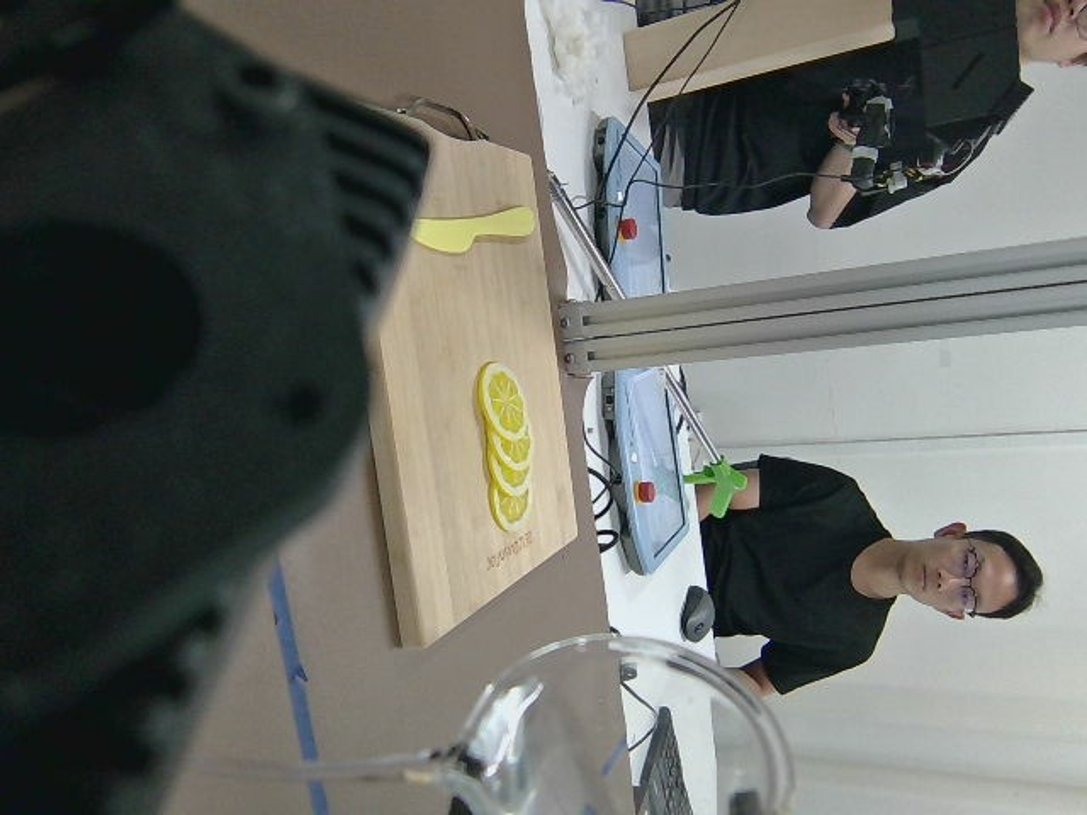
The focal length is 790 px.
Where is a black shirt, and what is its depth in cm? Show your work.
Position in the image: (778, 559)
Endpoints: (746, 634), (866, 499)
Apparent size = √((866 - 746)² + (634 - 499)²) = 181 px
True size ≈ 40.8 cm
Distance = focal length × true size / apparent size = 790 × 40.8 / 181 = 178.1 cm
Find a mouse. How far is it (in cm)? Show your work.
Position in the image: (697, 618)
Endpoints: (698, 586), (698, 640)
Apparent size = 640 - 586 = 54 px
True size ≈ 9.0 cm
Distance = focal length × true size / apparent size = 790 × 9.0 / 54 = 131.7 cm
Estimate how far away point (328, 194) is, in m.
0.06
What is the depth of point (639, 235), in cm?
115.2
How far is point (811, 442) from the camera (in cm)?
253.7
